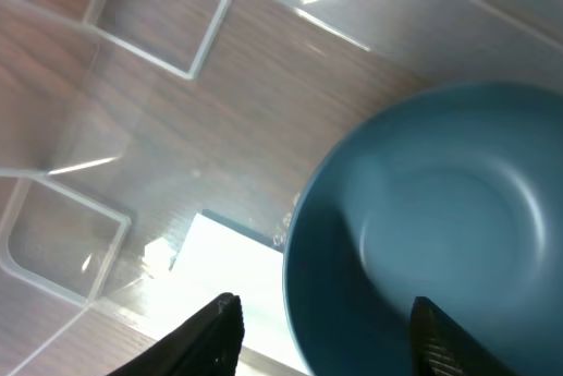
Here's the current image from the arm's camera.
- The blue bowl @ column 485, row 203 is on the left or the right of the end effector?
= right
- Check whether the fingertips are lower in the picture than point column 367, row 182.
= yes
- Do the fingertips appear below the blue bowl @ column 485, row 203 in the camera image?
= yes
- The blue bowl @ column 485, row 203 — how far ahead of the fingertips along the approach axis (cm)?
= 10.7
